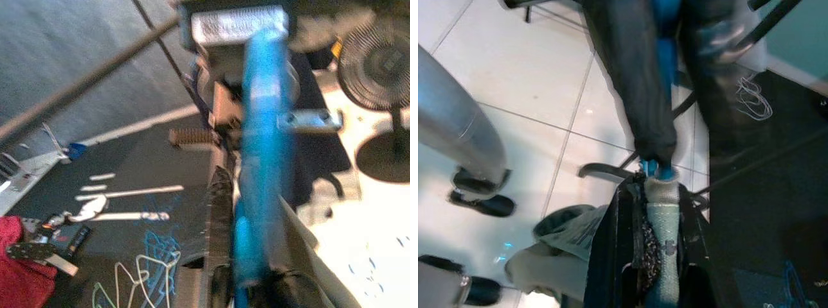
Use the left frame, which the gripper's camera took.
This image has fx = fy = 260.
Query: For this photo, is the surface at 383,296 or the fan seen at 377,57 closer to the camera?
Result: The surface at 383,296 sits closer.
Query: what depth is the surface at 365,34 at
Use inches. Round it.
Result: Its depth is about 37 inches.
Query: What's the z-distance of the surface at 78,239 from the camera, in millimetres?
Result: Its depth is about 1515 millimetres.
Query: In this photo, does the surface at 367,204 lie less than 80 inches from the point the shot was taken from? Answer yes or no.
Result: Yes.
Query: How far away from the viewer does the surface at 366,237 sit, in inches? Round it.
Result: About 37 inches.
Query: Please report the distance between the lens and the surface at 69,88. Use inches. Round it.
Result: Somewhere near 12 inches.
